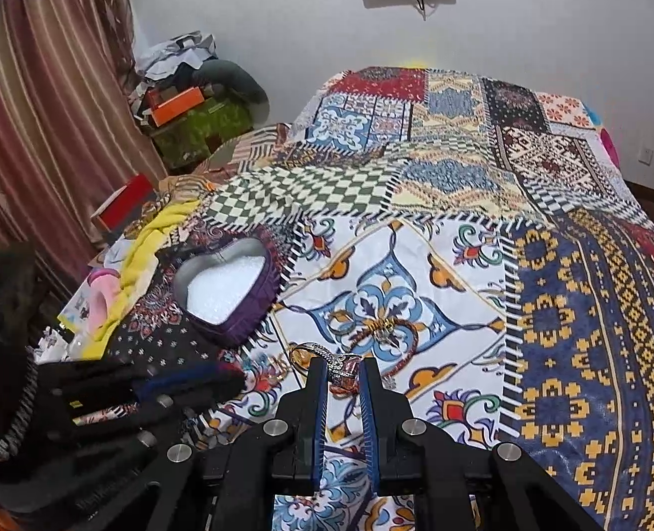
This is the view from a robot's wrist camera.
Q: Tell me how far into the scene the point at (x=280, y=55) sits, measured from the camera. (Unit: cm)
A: Estimated at 138.2 cm.
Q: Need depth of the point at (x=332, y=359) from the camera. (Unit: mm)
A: I'd say 218 mm.
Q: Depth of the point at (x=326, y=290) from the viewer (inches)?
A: Maybe 10.4 in.
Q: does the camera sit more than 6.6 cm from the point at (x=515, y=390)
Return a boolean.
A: true
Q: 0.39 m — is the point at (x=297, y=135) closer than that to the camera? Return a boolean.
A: false
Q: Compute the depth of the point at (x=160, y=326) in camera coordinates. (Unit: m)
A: Maybe 0.275 m.
